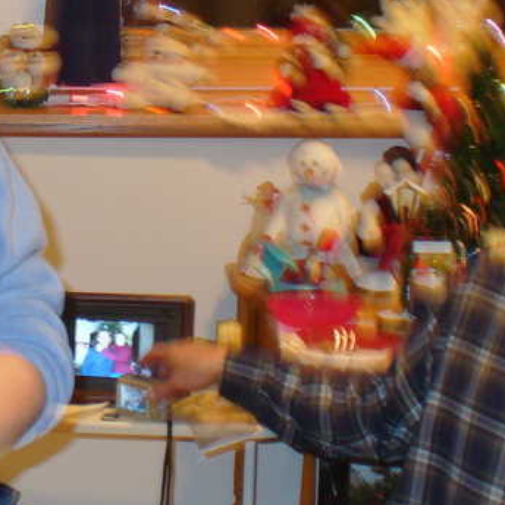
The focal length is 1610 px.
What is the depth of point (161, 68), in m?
3.295
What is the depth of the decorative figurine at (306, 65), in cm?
337.3
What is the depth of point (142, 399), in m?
2.386
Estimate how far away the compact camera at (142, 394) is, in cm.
240.0
